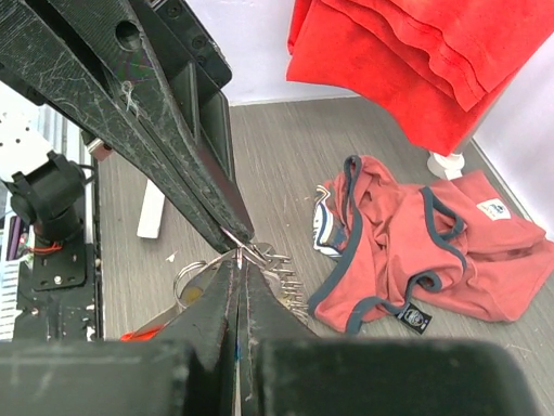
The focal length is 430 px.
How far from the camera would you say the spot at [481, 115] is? 58.0 cm or so.
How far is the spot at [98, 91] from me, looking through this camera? Estimated at 13.9 cm.
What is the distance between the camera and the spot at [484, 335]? Maybe 60.8 cm.
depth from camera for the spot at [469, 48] It's 50.3 cm away.
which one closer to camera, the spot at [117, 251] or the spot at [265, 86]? The spot at [117, 251].
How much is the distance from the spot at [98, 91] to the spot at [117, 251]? Estimated: 50.7 cm.
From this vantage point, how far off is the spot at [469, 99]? Depth: 53.5 cm.
